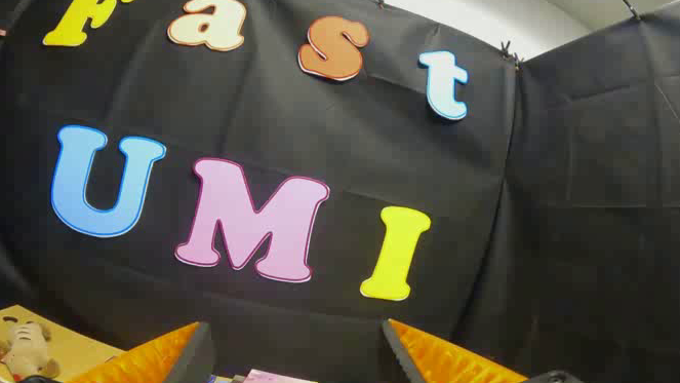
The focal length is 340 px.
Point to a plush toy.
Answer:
(25, 350)

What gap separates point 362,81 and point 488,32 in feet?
2.66

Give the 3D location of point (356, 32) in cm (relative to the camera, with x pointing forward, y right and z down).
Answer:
(99.2, 6.7, -59.6)

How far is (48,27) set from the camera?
28.94 inches

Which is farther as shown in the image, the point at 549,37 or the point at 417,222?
the point at 549,37

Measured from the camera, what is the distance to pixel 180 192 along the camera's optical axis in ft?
2.69

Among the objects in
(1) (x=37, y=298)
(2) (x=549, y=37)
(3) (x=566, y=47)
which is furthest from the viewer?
(2) (x=549, y=37)

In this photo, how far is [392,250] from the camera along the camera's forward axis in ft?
3.13

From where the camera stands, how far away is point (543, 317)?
817mm

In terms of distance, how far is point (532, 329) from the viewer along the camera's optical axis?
0.83 m

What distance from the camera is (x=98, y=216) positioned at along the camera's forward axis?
2.476ft

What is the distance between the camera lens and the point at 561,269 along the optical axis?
32.38 inches

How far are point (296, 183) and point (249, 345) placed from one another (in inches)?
21.25

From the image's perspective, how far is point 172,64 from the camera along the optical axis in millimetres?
843

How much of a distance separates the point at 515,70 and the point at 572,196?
0.65 m

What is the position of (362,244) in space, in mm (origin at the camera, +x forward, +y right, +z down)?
(928, 65, 170)

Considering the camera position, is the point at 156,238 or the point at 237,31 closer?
the point at 156,238

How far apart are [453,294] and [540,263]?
0.984 ft
